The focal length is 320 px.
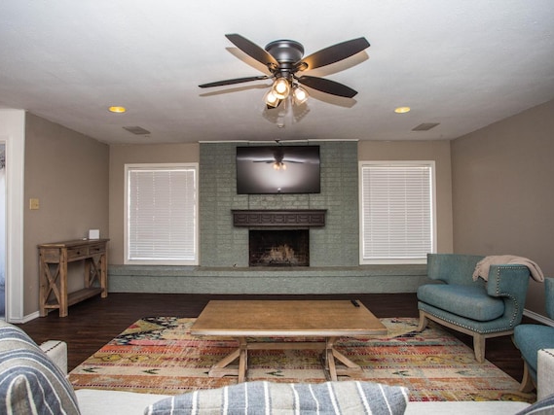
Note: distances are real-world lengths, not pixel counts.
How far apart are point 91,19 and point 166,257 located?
4.04 metres

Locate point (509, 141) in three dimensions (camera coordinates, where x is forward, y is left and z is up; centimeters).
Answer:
(404, -291, 83)

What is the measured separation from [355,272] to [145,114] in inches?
143

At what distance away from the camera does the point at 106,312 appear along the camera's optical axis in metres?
3.87

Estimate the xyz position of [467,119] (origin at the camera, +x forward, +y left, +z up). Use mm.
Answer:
(4114, -2435, 1133)

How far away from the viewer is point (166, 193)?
5.37 meters

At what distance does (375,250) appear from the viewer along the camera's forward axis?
5350 millimetres

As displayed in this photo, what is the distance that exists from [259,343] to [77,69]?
267 cm

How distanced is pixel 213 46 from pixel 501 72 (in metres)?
2.40

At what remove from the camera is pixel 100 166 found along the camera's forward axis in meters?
5.11

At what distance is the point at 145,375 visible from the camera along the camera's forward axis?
93.1 inches

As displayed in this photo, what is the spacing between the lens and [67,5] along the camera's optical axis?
1.77m

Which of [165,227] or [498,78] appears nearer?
[498,78]

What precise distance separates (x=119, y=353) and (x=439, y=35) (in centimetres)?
349

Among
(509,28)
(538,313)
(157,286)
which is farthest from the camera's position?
(157,286)

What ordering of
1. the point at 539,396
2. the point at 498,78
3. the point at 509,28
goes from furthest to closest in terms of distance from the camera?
the point at 498,78 → the point at 509,28 → the point at 539,396

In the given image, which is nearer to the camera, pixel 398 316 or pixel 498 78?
pixel 498 78

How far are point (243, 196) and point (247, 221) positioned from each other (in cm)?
42

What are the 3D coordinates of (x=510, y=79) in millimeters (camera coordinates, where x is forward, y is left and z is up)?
(2879, -2080, 1146)

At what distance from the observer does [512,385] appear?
7.45ft

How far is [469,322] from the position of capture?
2.70 m

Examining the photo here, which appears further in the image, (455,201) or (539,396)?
(455,201)

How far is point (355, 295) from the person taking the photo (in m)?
4.71
